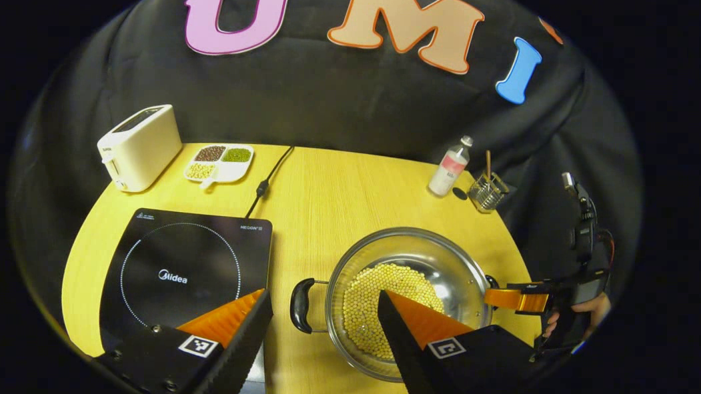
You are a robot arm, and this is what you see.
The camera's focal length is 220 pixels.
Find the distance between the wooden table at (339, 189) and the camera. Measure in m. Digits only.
0.471

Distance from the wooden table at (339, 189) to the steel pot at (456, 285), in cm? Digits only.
32.8

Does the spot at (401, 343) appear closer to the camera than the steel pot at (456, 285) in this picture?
yes

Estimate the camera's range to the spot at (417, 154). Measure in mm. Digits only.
612

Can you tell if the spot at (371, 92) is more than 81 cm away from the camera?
no

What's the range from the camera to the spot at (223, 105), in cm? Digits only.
41.4

